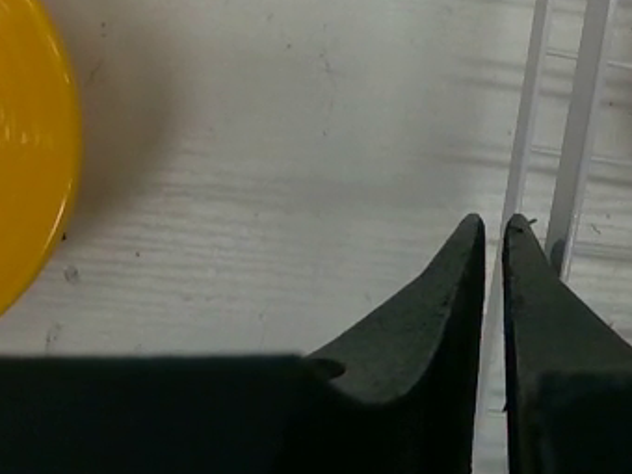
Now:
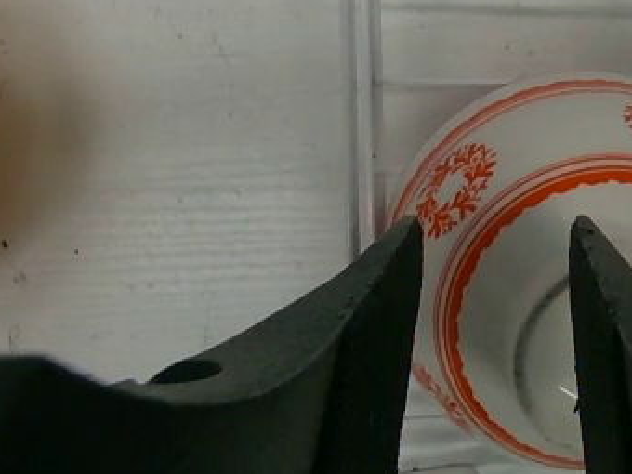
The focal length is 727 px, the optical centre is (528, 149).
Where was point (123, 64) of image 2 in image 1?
[224, 65]
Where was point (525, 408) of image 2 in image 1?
out of view
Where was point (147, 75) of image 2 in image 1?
[247, 80]
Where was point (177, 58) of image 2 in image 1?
[281, 67]
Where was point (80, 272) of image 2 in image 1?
[137, 276]
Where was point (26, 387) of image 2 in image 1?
on the gripper
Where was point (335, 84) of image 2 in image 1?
[436, 116]
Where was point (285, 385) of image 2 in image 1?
on the gripper
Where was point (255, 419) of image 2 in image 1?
on the gripper
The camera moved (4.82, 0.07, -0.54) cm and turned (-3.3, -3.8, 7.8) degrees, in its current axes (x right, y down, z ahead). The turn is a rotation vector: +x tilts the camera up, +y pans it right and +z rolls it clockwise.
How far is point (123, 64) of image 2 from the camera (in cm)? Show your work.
In image 1: (224, 65)
Lens distortion: small
Corrected for the turn = (224, 65) rotated by (3.3, 3.8, -7.8) degrees = (266, 63)
Disparity in x = 266 - 123 = 143 px
Pixels from centre = 266 - 528 = -262 px
Depth = (focal length * move right - pixels from centre * move ahead) / disparity = (727 * 4.82 - (-262) * (-0.54)) / 143 = (3504.14 - 141.48) / 143 = 3362.66 / 143 = 23.5 cm
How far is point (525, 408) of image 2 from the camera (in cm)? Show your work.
In image 1: out of view, so can't triangulate
Estimated depth ≈ 15.9 cm
